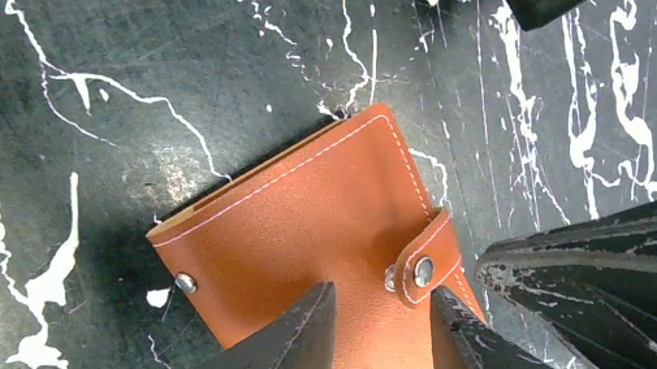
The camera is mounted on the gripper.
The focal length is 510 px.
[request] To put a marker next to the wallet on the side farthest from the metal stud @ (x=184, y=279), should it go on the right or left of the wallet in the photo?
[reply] right
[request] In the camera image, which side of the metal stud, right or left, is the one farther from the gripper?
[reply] left
